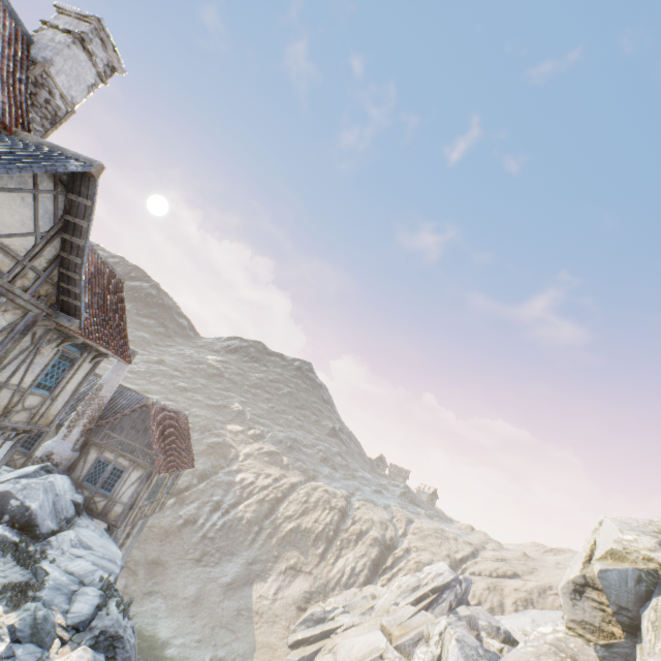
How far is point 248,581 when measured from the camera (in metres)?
34.6

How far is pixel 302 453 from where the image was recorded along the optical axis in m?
72.9

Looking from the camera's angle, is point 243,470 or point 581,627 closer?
point 581,627

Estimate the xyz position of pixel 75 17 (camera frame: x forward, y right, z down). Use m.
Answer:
(9.34, -7.20, -8.86)

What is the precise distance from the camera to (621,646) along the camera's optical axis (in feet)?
63.2

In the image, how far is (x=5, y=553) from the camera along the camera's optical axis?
10750mm

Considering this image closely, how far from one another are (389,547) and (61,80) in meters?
55.8

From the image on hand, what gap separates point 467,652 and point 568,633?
282 inches

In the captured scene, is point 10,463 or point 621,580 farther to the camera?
point 621,580

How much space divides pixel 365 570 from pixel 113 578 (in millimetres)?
36418

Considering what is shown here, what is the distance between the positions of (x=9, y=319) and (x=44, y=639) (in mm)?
7835

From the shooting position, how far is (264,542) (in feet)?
133

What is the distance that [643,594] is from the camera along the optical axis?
19359 mm

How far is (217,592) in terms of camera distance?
31984 mm

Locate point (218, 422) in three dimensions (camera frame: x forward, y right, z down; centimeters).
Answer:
(6756, -2291, 1890)

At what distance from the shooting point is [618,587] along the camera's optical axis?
20031 mm

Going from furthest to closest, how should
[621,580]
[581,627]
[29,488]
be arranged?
[581,627]
[621,580]
[29,488]

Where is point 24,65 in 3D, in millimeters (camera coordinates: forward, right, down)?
(8227, -7622, -6594)

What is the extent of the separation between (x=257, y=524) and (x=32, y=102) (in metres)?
46.5

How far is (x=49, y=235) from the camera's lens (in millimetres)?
7211

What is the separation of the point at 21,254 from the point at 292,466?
6365 cm

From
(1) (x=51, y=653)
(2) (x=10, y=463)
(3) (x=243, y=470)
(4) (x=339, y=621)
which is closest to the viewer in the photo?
(1) (x=51, y=653)

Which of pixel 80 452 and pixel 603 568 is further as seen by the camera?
pixel 603 568
